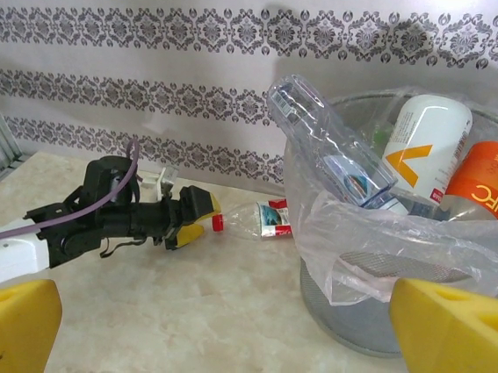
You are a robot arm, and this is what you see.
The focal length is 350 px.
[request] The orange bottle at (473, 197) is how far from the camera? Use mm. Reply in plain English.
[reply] 336 millimetres or so.
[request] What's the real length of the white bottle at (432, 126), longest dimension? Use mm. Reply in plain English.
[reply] Roughly 100 millimetres at its longest.
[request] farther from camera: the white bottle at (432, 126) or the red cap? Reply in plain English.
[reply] I'd go with the red cap.
